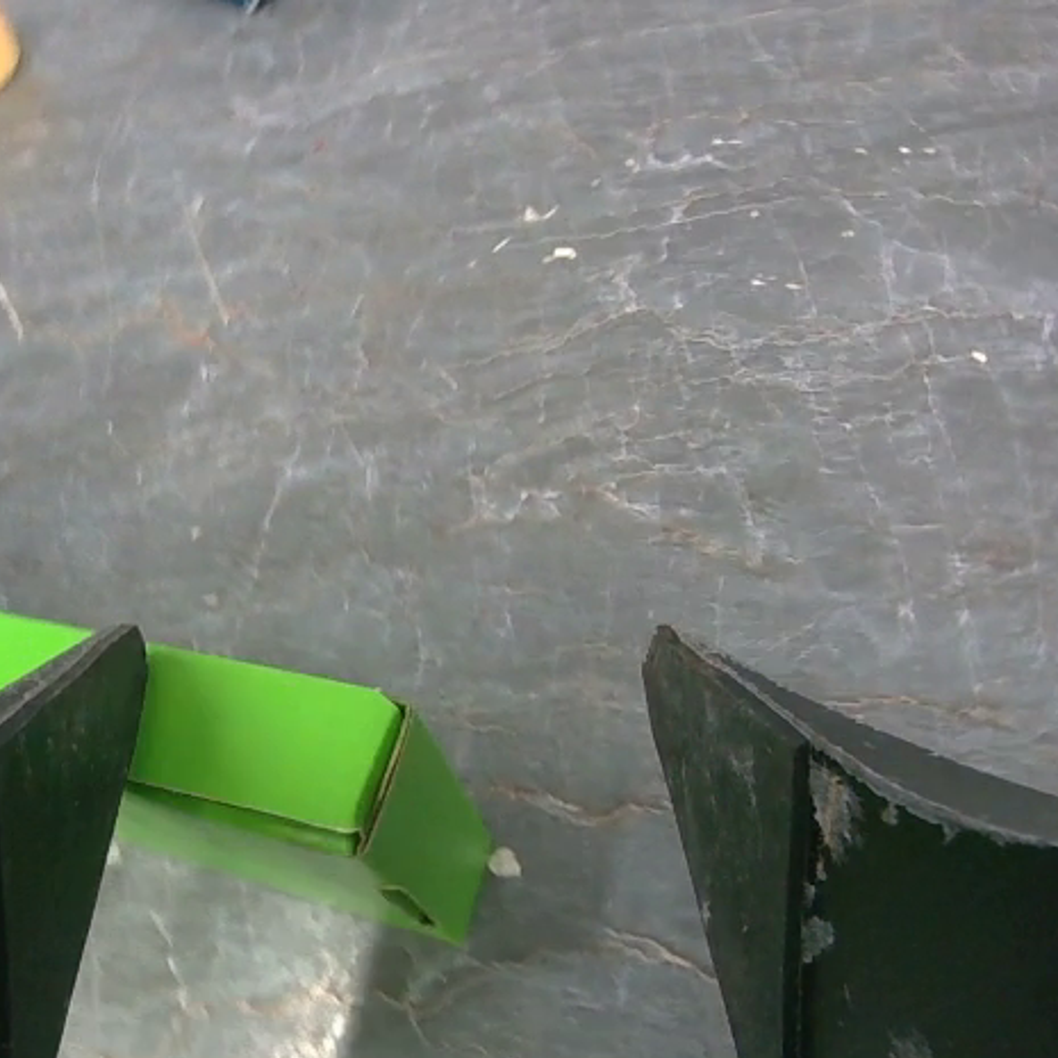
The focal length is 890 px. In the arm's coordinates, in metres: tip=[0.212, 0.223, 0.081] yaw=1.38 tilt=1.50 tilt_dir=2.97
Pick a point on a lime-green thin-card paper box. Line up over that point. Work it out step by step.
Lime-green thin-card paper box: at (262, 738)
Spot straight below the gripper: (470, 804)
Offset right in the picture ≈ -0.020 m
Offset up in the picture ≈ -0.015 m (as if seen from straight overhead; perspective puts the point's pixel above the landing spot)
Picture right, in the arm's axes = (cos(yaw), sin(yaw)) = (cos(1.38), sin(1.38)) = (0.190, 0.982)
Picture up, in the arm's axes = (-sin(yaw), cos(yaw)) = (-0.982, 0.190)
Move = offset right × picture right + offset up × picture up = -0.020 × (0.190, 0.982) + (-0.015) × (-0.982, 0.190) = (0.011, -0.022) m
Target = tip + move = (0.212, 0.223) + (0.011, -0.022) = (0.223, 0.201) m
Length of the move = √(0.011² + (-0.022)²) = 0.025 m
Lined up before the move (within 0.02 m)? 0.025 ≥ 0.02, so no
